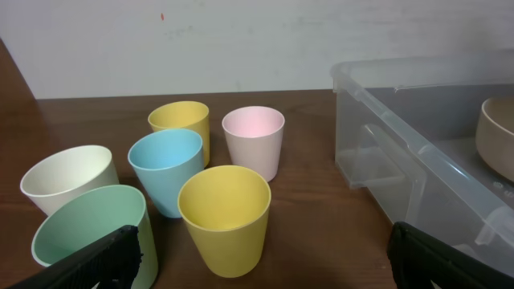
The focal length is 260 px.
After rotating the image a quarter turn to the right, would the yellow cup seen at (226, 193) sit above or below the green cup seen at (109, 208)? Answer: below
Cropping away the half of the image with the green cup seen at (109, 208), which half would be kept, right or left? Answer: right
